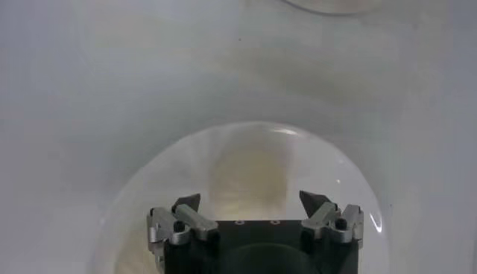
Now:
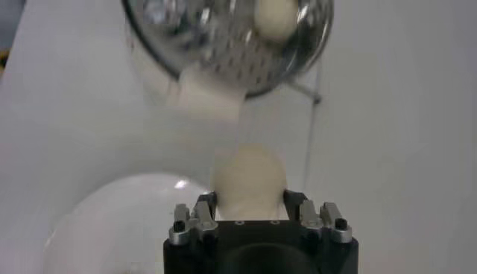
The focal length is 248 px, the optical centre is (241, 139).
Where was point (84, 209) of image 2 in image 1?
[147, 185]
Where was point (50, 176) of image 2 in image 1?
[93, 130]
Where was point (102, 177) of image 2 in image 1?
[171, 133]
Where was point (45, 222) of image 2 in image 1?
[93, 203]
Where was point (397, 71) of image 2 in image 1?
out of view
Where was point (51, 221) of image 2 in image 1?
[101, 203]
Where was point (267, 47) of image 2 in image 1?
out of view
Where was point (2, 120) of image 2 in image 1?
[14, 37]
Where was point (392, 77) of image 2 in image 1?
out of view
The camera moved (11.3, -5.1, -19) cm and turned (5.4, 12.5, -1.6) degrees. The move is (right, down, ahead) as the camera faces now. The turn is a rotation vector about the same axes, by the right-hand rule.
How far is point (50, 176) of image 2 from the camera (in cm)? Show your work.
Match in image 1: (93, 130)
Lens distortion: small
With the camera's turn undone = (93, 130) rotated by (-5.4, -12.5, 1.6) degrees = (7, 148)
Disparity in x = 7 - 50 = -43 px
Pixels from centre = 7 - 241 = -234 px
Depth = (focal length · move right - pixels from centre · move ahead) / disparity = (248 · 11.3 - (-234) · (-19)) / (-43) = (2802.4 - 4446) / (-43) = -1643.6 / (-43) = 38.2 cm
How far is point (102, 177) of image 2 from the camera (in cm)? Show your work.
Match in image 1: (171, 133)
Lens distortion: small
With the camera's turn undone = (171, 133) rotated by (-5.4, -12.5, 1.6) degrees = (107, 154)
Disparity in y = 154 - 177 = -23 px
Pixels from centre = 154 - 139 = 15 px
Depth = (focal length · move down - pixels from centre · move ahead) / disparity = (248 · (-5.1) - 15 · (-19)) / (-23) = (-1264.8 - (-285)) / (-23) = -979.8 / (-23) = 42.6 cm
